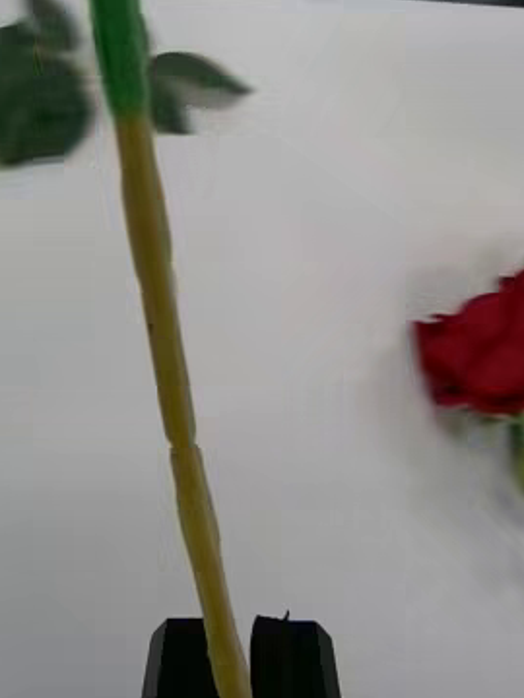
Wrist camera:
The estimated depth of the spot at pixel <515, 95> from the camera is 65 cm.
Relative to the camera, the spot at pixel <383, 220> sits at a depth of 51 cm.
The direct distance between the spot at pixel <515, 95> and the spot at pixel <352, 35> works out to 17 cm.
